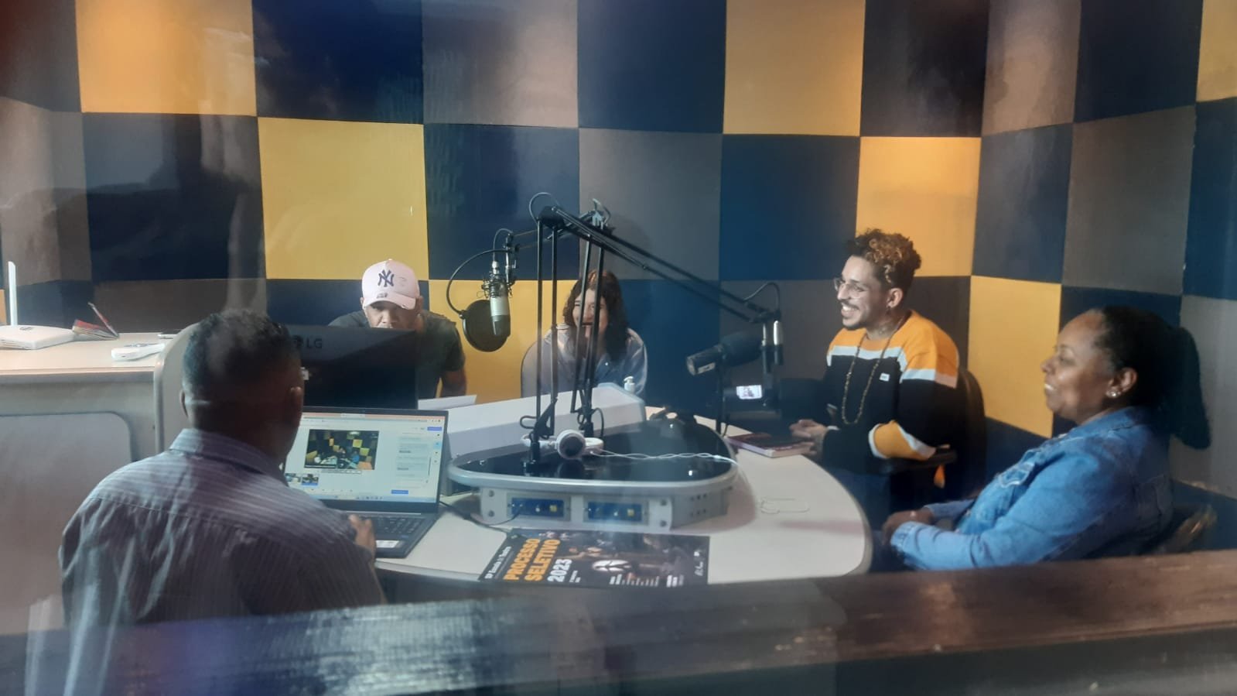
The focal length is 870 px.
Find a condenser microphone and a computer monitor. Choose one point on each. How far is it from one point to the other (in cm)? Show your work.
Condenser microphone: at (490, 312), depth ~ 193.1 cm
Computer monitor: at (357, 367), depth ~ 227.2 cm
Gap in the image plane ~ 41.8 cm
Depth gap = 227.2 - 193.1 = 34.1 cm
Distance = sqrt(gap in the image plane**2 + depth gap**2) = sqrt(41.8**2 + 34.1**2) = 53.9 cm
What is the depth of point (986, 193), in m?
2.250
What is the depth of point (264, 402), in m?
1.635
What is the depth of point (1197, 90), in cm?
201.2
